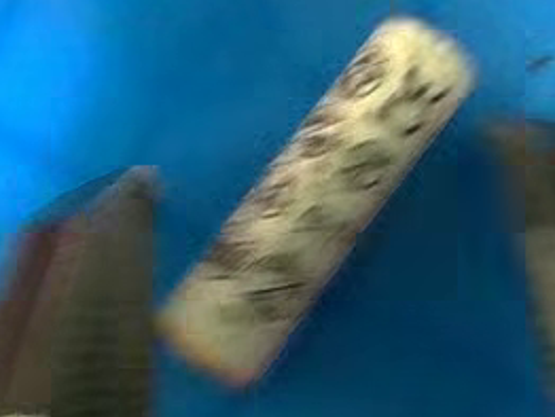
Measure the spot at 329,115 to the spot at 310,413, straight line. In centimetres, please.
approximately 3.7 cm
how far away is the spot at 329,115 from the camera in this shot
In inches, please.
approximately 4.2 in
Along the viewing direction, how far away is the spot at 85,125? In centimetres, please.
approximately 12.0 cm
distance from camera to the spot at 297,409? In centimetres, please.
approximately 10.7 cm
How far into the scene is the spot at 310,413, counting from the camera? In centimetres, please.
approximately 10.7 cm
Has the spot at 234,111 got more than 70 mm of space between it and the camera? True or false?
true
